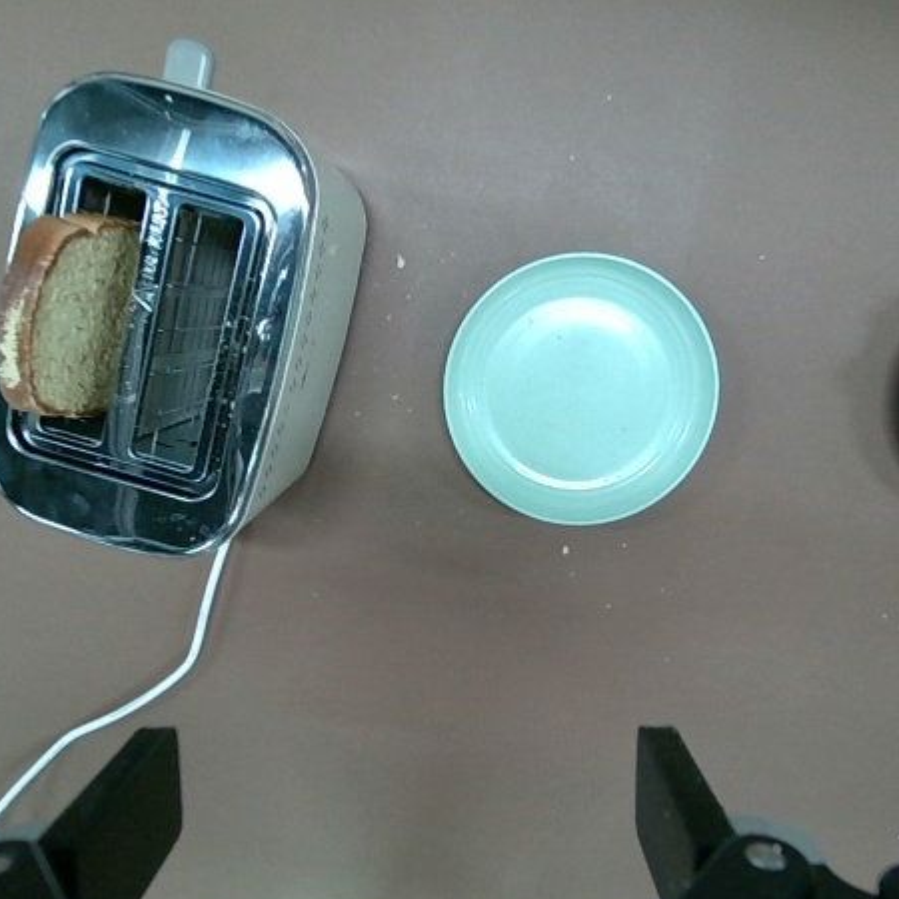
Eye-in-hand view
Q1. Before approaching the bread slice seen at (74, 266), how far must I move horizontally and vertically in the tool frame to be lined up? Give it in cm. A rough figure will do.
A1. You'd move 18 cm left and 13 cm up.

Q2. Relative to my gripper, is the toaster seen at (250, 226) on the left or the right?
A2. left

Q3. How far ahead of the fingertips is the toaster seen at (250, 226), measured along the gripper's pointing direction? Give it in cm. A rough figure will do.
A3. About 24 cm along the axis.

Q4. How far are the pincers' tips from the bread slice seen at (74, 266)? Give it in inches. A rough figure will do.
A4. 12 in.

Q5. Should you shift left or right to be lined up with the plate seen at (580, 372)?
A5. Hmm, right.

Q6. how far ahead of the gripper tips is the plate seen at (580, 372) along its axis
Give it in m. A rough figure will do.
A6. 0.42 m forward.

